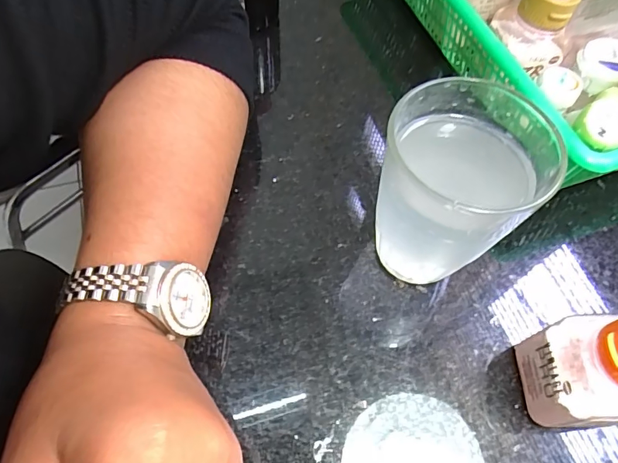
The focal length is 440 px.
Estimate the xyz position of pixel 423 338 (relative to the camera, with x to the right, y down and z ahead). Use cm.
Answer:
(5.9, 5.5, 22.4)

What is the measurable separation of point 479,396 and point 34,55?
24.1 centimetres

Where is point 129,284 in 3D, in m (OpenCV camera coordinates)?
(-0.069, 0.021, 0.167)

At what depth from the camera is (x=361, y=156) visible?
10.79 inches

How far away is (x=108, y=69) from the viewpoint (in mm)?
199

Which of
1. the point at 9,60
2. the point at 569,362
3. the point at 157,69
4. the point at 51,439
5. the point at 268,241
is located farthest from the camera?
the point at 268,241

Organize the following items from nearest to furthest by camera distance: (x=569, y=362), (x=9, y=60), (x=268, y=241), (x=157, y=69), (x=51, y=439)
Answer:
1. (x=51, y=439)
2. (x=9, y=60)
3. (x=569, y=362)
4. (x=157, y=69)
5. (x=268, y=241)

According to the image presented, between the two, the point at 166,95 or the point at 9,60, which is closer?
the point at 9,60

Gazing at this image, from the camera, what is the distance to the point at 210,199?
0.678 feet

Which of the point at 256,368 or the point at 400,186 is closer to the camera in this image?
the point at 400,186

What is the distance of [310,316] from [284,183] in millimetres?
85

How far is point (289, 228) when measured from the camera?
250 millimetres

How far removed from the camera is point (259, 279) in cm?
23.6

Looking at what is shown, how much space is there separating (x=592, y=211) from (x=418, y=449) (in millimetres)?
176

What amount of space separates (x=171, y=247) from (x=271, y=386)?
3.30 inches

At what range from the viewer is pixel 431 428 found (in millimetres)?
204

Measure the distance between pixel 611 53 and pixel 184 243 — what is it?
0.856 feet

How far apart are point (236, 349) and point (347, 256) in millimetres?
77

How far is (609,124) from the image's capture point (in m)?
0.210

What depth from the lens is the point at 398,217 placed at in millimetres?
188

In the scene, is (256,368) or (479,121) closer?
(479,121)

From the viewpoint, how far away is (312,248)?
0.245m

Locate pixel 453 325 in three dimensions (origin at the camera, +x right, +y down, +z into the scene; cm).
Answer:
(7.5, 4.9, 22.8)
